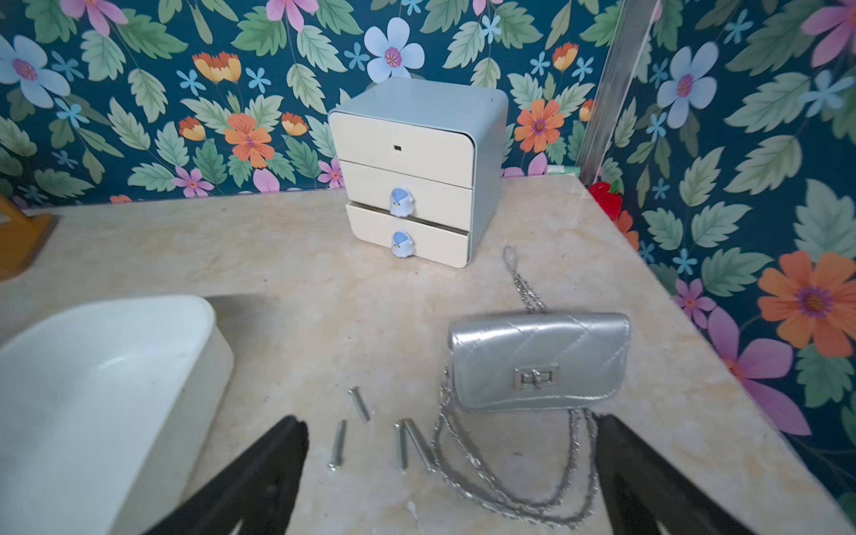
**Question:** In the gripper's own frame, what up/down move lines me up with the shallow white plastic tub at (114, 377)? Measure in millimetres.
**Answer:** For the arm to point straight at the shallow white plastic tub at (114, 377), its up/down shift in the gripper's frame is 137 millimetres down.

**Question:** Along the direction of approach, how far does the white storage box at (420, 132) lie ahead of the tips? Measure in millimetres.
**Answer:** Roughly 254 millimetres.

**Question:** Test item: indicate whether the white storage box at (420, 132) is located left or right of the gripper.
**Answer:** Looks like left.

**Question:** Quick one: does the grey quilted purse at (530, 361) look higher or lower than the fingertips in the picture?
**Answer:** In the picture, the grey quilted purse at (530, 361) appears higher than the fingertips.

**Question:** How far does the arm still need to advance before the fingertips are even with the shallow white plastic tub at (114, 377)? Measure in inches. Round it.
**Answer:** About 6 inches.

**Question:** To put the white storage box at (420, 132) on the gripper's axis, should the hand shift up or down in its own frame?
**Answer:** In the end effector's frame, the vertical direction toward the white storage box at (420, 132) is up.

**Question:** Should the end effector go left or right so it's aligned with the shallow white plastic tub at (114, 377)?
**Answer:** It's left for the shallow white plastic tub at (114, 377).

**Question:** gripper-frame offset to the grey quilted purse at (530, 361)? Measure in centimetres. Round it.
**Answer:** The TCP reaches the grey quilted purse at (530, 361) after a tool-frame translation of 7 centimetres right, 7 centimetres down and 10 centimetres forward.

